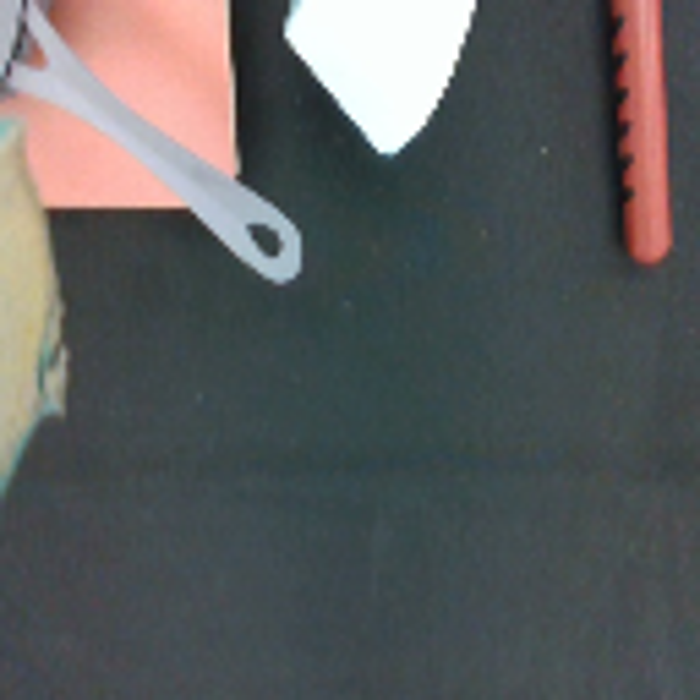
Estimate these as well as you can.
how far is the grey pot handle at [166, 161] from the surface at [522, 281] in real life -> Around 0.165 meters, point to point.
